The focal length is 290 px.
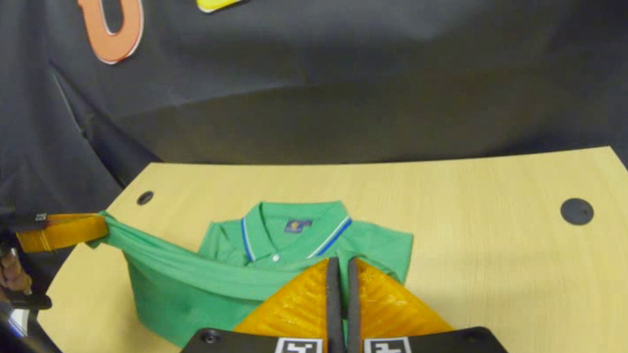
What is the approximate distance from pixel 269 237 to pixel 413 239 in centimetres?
20.9

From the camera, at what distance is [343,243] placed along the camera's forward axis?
37.6 cm

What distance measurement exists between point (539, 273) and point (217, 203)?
539 mm

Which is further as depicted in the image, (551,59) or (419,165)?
(419,165)

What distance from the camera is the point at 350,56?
352mm

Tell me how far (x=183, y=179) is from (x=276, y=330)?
62.5cm

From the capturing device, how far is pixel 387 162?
488 millimetres

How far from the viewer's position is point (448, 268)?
0.982ft

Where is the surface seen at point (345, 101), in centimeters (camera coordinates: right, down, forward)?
(4.8, -12.9, 41.2)

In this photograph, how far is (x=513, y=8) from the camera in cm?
22.2

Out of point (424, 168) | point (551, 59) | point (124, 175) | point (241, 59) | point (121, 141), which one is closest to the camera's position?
point (551, 59)

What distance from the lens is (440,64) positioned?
0.32 m

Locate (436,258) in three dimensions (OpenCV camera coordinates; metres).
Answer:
(0.148, 0.121, 0.316)

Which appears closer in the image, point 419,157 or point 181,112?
point 419,157

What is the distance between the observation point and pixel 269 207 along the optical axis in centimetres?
47.1

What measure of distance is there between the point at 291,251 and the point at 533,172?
0.40 m

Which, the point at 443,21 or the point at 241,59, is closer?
the point at 443,21

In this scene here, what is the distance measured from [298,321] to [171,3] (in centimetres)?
54.9

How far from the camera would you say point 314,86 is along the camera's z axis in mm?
407

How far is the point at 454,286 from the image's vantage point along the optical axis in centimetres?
27.7

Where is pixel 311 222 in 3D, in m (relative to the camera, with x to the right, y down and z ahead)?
(-0.005, 0.080, 0.426)

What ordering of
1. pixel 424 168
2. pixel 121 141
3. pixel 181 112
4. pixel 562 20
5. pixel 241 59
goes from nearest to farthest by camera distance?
1. pixel 562 20
2. pixel 241 59
3. pixel 424 168
4. pixel 181 112
5. pixel 121 141

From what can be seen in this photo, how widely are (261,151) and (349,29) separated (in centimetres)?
32.8
